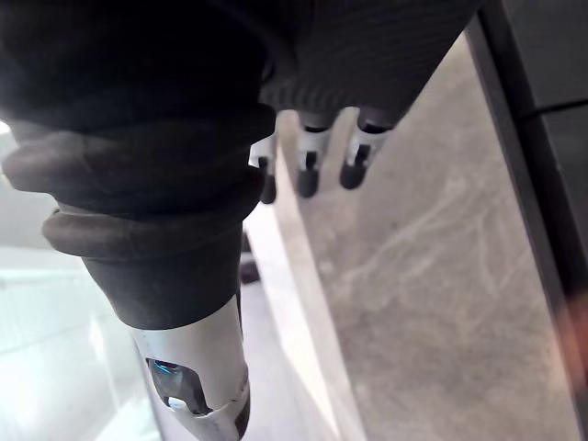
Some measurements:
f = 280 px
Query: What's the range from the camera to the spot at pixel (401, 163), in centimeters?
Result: 18.7
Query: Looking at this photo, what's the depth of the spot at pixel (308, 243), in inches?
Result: 6.8
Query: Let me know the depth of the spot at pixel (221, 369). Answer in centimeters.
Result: 7.6
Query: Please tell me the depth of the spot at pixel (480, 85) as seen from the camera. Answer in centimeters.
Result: 20.4
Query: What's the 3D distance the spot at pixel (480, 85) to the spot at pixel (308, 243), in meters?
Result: 0.176
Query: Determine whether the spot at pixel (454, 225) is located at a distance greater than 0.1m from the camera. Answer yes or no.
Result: Yes.
